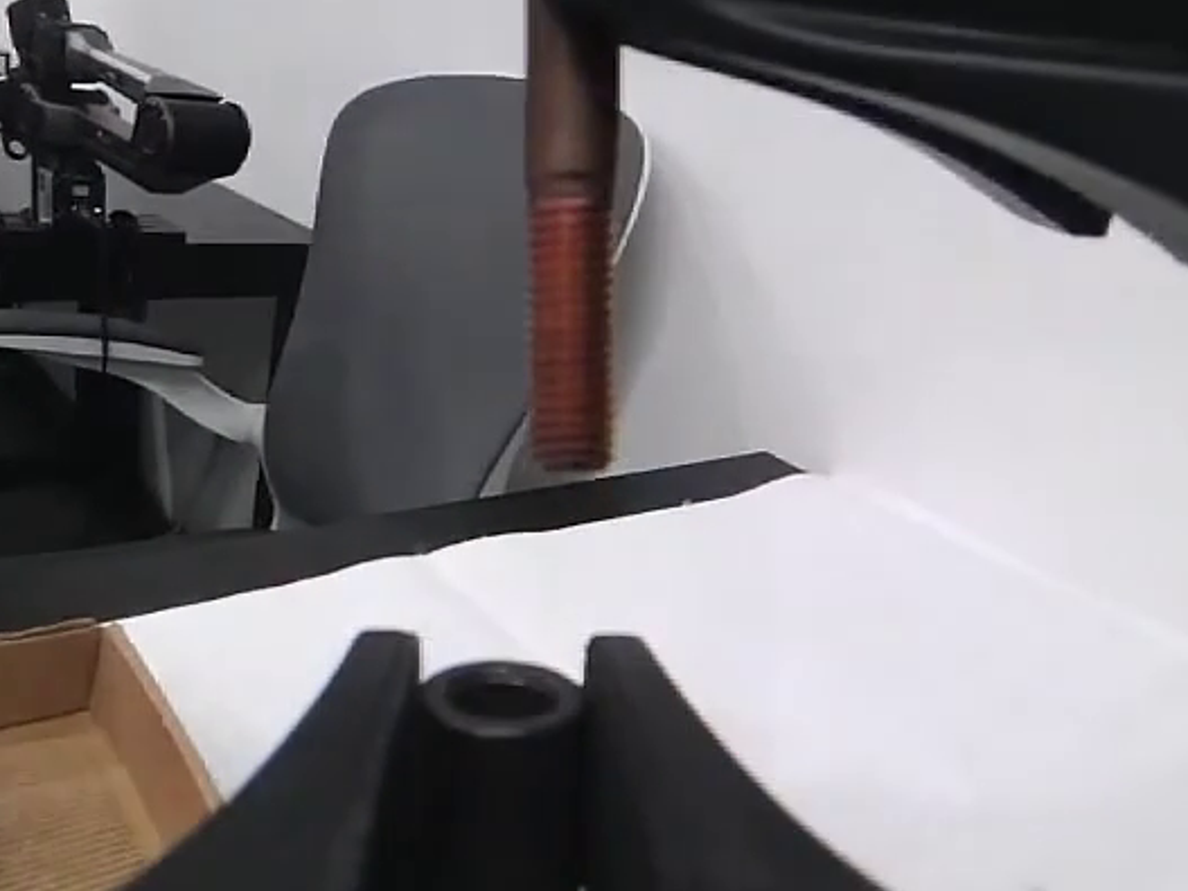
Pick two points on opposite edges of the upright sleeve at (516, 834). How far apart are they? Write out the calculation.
Physical size ≈ 1.5 cm
Edge pixels: (415, 832), (577, 836)
Size in pixels = sqrt((577 - 415)^2 + (836 - 832)^2) = 162 px
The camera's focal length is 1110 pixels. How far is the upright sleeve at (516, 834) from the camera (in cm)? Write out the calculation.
Distance = focal length * physical size / size in pixels = 1110 * 1.5 / 162 = 10.3 cm
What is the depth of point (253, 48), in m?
1.531
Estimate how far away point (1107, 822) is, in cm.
50.3
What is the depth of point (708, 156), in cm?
92.7
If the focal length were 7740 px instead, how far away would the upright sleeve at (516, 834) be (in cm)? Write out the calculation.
Distance = focal length * physical size / size in pixels = 7740 * 1.5 / 162 = 71.7 cm
